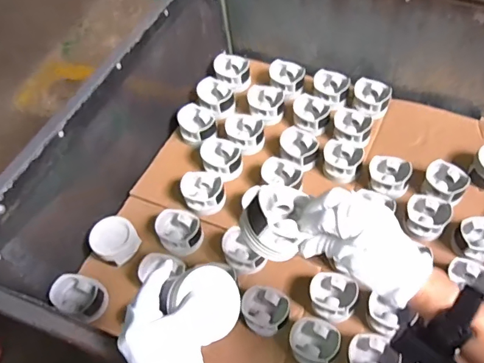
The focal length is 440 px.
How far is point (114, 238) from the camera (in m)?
0.77
